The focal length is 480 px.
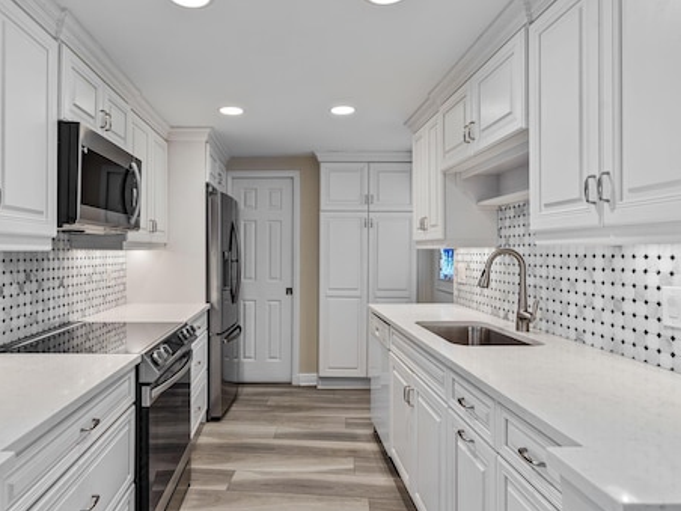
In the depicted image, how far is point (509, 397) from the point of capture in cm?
134

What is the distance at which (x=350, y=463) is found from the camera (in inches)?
119

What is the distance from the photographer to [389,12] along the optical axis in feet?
6.26

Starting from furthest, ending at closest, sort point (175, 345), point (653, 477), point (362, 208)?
point (362, 208)
point (175, 345)
point (653, 477)

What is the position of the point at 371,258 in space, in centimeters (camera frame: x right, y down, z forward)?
(28, 3, 463)

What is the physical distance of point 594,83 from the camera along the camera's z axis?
59.0 inches

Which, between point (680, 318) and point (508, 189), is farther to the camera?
point (508, 189)

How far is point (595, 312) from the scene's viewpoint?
1.99 m

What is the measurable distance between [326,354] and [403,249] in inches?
49.0

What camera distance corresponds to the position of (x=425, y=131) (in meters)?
3.25

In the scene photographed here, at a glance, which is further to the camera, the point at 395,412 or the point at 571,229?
the point at 395,412

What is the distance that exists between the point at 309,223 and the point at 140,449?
315cm

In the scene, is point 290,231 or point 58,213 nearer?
point 58,213

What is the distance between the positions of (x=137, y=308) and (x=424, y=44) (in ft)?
8.17

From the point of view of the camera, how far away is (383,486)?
2.75m

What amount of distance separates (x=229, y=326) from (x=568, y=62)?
3.14 metres

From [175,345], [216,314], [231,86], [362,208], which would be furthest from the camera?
[362,208]

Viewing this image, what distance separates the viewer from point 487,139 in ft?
7.40

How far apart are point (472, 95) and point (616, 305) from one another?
1.17 m

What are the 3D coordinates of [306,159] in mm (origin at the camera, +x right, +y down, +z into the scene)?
(-350, -965, 4774)

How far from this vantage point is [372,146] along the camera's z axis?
14.4 feet

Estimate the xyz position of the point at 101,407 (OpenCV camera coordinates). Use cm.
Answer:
(-78, 50, 151)

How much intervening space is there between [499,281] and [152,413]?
2036 millimetres
